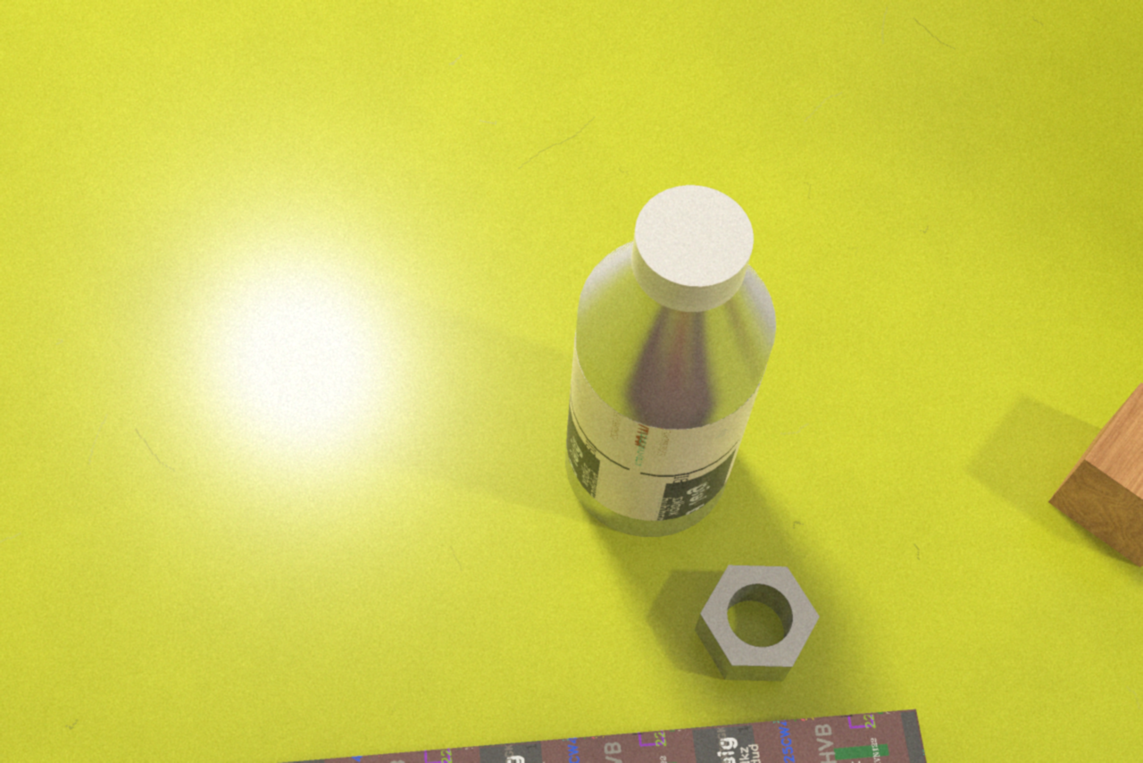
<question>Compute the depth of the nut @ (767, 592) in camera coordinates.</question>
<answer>47.1 centimetres</answer>
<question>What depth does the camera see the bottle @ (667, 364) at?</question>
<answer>39.4 centimetres</answer>
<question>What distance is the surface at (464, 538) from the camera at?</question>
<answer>48.7 centimetres</answer>
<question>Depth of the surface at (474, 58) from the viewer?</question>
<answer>57.5 centimetres</answer>
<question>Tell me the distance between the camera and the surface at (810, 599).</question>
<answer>48.2 centimetres</answer>
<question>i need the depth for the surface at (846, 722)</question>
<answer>42.7 centimetres</answer>
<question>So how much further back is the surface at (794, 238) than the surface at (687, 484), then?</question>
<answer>9.1 centimetres</answer>
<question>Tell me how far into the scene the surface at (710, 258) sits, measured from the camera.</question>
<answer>37.3 centimetres</answer>
